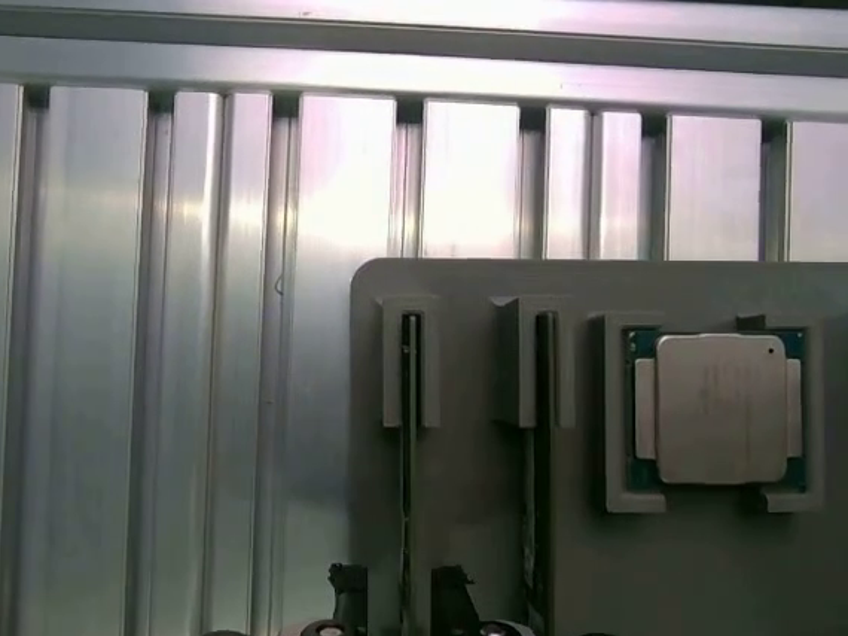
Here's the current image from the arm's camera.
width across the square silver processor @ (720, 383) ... 4 centimeters
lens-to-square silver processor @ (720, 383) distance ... 17 centimeters
